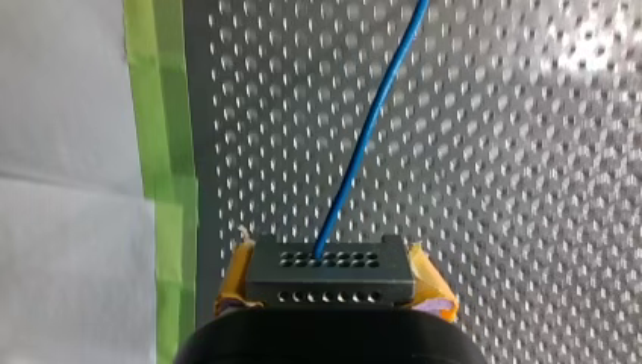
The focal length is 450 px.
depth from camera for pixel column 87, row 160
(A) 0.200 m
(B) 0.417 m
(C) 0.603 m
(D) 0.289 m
(B) 0.417 m

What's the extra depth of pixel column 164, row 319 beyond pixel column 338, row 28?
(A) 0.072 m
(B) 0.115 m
(B) 0.115 m

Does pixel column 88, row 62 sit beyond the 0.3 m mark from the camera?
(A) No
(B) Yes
(B) Yes

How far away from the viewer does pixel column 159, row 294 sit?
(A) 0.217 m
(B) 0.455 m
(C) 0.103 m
(B) 0.455 m

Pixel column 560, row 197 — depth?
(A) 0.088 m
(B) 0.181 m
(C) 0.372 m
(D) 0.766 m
(C) 0.372 m

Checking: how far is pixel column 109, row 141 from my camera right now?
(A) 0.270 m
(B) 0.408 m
(B) 0.408 m

